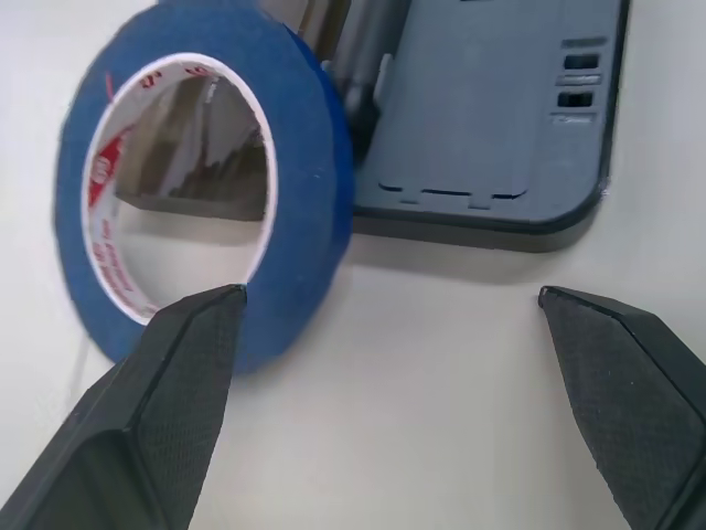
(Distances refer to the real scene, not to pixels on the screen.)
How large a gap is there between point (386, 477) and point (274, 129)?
0.297 ft

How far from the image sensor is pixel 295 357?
0.408ft

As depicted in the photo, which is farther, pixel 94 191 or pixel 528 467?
pixel 94 191

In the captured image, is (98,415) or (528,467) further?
(528,467)

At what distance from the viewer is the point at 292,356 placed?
125 millimetres

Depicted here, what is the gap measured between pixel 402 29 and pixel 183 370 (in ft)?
0.352

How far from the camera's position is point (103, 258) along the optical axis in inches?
5.81

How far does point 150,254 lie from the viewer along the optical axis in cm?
16.4

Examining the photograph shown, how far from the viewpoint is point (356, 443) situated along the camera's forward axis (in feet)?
0.363

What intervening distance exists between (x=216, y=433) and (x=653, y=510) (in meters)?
0.072

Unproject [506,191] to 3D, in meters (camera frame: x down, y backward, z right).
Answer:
(-0.017, -0.098, 0.035)

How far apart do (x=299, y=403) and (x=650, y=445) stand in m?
0.082

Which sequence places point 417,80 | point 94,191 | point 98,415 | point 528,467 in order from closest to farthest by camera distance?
point 98,415 < point 528,467 < point 417,80 < point 94,191

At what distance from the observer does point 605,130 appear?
94mm

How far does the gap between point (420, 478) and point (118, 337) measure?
103mm

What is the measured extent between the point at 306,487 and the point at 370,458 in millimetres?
19

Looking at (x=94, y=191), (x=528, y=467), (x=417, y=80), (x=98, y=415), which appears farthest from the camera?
(x=94, y=191)

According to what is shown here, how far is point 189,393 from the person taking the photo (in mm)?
69

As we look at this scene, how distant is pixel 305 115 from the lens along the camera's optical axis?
4.15 inches

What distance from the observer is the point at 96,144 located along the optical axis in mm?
142

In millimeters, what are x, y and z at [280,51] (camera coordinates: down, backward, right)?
(-54, -108, -18)

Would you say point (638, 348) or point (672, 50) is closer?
point (638, 348)

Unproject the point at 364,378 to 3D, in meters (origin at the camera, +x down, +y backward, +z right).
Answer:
(0.029, -0.115, 0.003)
